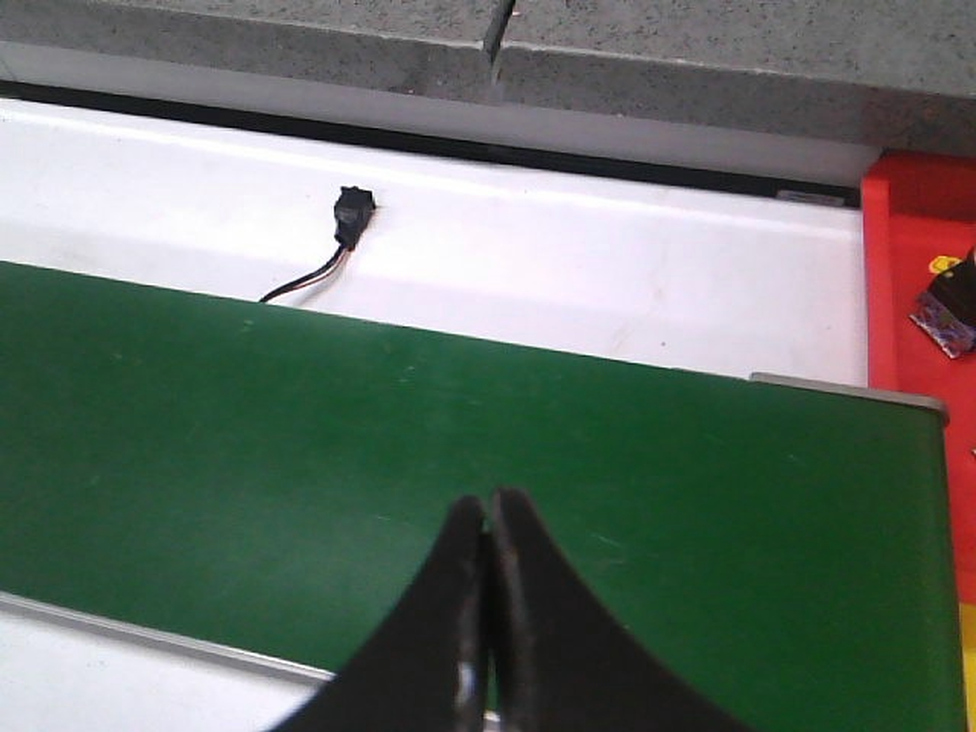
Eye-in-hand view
Which direction, left or right, aligns the end effector with the red tray at pixel column 920, row 197? Answer in a sentence.

In this image, the red tray at pixel column 920, row 197 sits on the gripper's right.

Distance of the red tray at pixel column 920, row 197 from the lens? Answer in a sentence.

The distance between the lens and the red tray at pixel column 920, row 197 is 43 cm.

